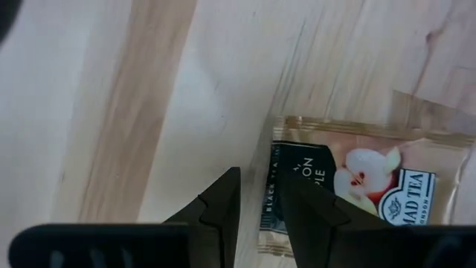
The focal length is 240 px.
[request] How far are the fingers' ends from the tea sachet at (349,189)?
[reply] Approximately 3.7 cm.
